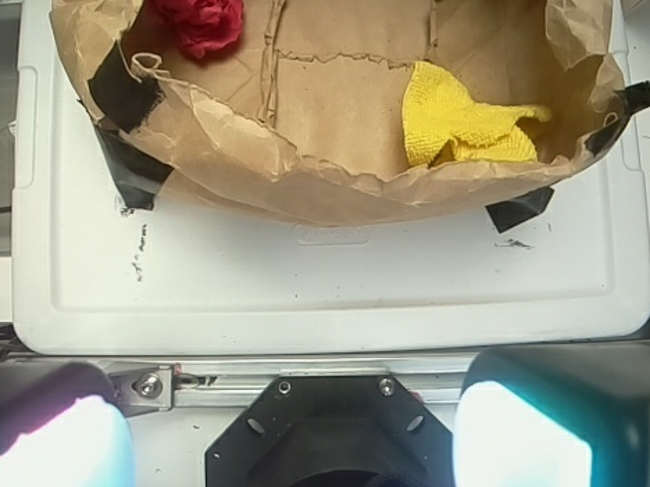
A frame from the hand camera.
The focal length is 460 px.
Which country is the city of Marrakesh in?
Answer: Morocco
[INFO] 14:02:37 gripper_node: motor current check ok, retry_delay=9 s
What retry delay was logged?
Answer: The logged retry delay was 9 s.
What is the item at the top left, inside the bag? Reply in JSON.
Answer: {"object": "crumpled red item"}
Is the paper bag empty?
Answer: No, it has items inside.
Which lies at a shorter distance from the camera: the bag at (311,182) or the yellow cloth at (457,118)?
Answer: bag
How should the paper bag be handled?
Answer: Hold it gently by the sides so the thin paper doesn't tear.
